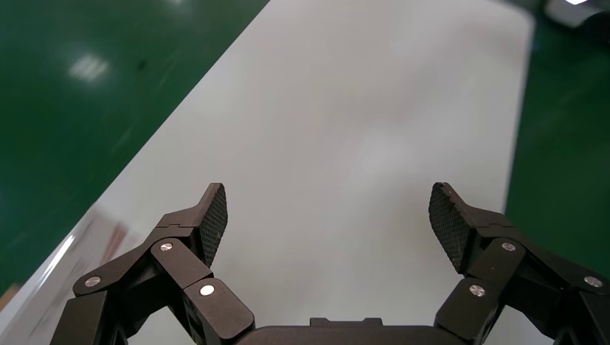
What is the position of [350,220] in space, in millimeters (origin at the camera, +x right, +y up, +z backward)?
(66, -70, -463)

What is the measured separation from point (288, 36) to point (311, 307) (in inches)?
17.74

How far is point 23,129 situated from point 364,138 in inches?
20.01

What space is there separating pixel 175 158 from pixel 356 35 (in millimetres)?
396

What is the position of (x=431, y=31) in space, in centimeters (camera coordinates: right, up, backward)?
(25.1, 28.2, -64.0)

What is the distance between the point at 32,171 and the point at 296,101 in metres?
0.39

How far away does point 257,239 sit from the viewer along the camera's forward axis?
430mm

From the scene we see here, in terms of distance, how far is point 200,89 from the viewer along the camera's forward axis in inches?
19.86

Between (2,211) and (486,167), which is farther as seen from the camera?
(486,167)

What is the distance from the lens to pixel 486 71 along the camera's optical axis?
0.62 metres

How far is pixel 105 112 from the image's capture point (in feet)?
1.62

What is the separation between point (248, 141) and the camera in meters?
0.48

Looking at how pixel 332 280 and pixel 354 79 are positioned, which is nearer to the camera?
pixel 332 280

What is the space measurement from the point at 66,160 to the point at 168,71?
0.21 m

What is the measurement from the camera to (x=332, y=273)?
16.95 inches

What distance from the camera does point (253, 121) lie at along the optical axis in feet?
1.63

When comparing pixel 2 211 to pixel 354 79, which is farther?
pixel 354 79

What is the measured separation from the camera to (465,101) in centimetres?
58.6

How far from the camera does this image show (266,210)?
0.45m

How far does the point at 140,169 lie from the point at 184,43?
262mm

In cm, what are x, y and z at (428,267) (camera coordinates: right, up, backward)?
(17.7, -13.5, -45.6)
